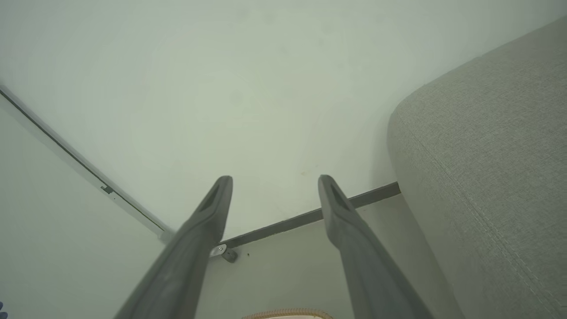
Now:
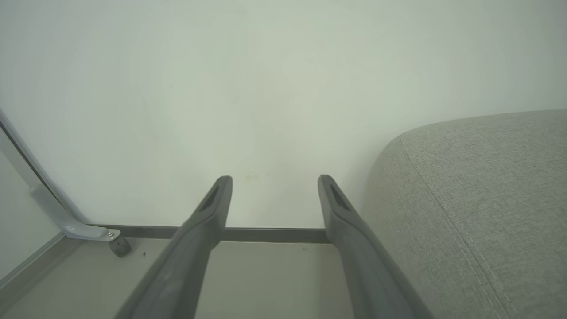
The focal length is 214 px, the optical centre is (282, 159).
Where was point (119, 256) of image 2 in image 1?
[232, 262]
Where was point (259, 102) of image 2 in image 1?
[295, 121]
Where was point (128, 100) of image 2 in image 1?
[209, 152]
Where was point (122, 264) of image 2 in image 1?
[234, 268]
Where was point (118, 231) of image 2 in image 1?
[224, 245]
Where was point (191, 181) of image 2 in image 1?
[264, 190]
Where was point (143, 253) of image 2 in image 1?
[247, 254]
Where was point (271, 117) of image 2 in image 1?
[306, 127]
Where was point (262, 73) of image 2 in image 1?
[290, 103]
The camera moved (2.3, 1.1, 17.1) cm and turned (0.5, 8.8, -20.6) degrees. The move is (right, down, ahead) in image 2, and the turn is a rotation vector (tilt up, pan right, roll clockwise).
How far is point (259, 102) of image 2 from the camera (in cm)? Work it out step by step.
Same point in image 1: (295, 121)
Lens distortion: small
With the camera's turn undone = (295, 121) rotated by (-0.5, -8.8, 20.6) degrees = (275, 124)
Shift in y = 124 - 102 = 22 px
Pixels from centre = 124 - 159 = -35 px
Depth = (focal length · move down - pixels from centre · move ahead) / shift = (214 · 1.1 - (-35) · 17.1) / 22 = (235.4 - (-598.5)) / 22 = 833.9 / 22 = 37.9 cm
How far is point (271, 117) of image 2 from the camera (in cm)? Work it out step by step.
Same point in image 1: (306, 127)
Lens distortion: small
With the camera's turn undone = (306, 127) rotated by (-0.5, -8.8, 20.6) degrees = (283, 134)
Shift in y = 134 - 117 = 17 px
Pixels from centre = 134 - 159 = -25 px
Depth = (focal length · move down - pixels from centre · move ahead) / shift = (214 · 1.1 - (-25) · 17.1) / 17 = (235.4 - (-427.5)) / 17 = 662.9 / 17 = 39.0 cm
